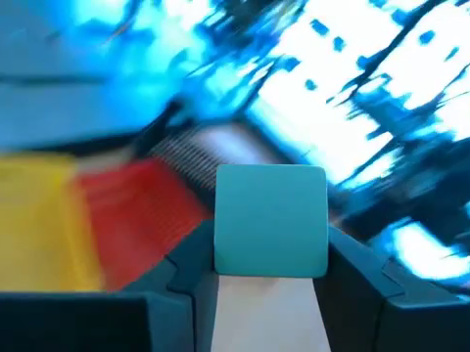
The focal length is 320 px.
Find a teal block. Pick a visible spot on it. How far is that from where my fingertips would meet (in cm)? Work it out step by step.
Where the fingertips would meet: at (264, 234), depth ~ 11.0 cm
Teal block: at (272, 196), depth ~ 8.8 cm
Ahead = object depth - fingertip depth = 8.8 - 11.0 = -2.2 cm
Right of the fingertips ~ 0.0 cm
Down from the fingertips ~ -1.4 cm
Total distance = sqrt(ahead**2 + right**2 + down**2) = sqrt((-2.2)**2 + 0.0**2 + (-1.4)**2) = 2.6 cm
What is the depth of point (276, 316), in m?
0.41
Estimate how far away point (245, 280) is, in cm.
42.9
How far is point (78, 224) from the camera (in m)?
0.30
